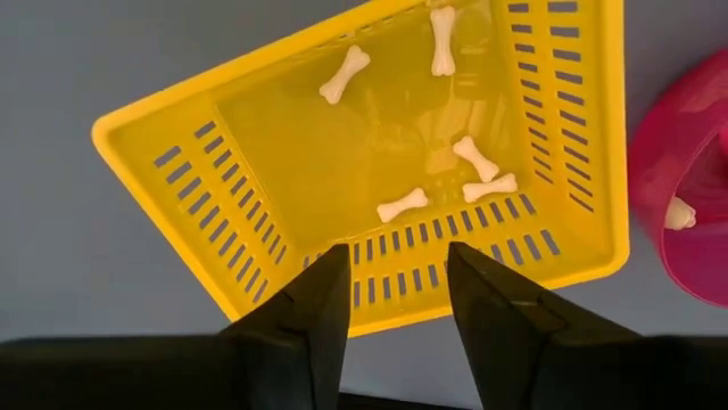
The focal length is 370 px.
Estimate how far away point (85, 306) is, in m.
0.226
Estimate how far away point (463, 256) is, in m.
0.094
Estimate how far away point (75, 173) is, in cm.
18.2
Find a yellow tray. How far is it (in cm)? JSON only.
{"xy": [228, 228], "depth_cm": 15.8}
